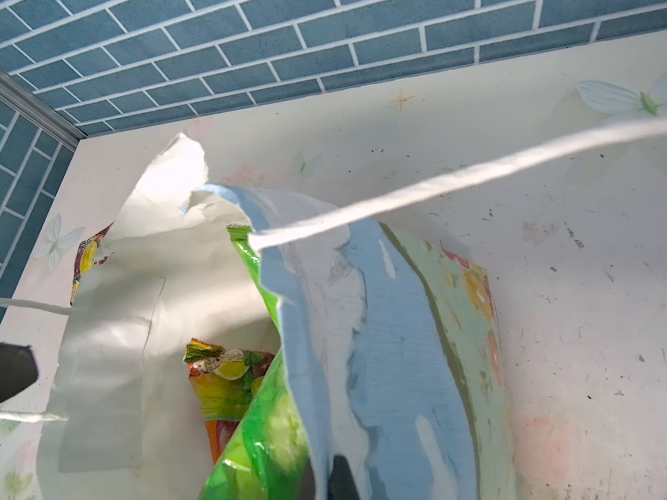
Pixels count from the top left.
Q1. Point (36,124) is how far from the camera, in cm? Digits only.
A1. 67.7

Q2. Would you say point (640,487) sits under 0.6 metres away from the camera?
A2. yes

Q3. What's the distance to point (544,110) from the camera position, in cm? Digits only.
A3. 41.2

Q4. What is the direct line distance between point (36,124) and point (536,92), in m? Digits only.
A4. 0.851

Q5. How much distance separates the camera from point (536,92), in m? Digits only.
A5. 0.424

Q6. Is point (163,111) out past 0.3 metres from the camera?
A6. yes

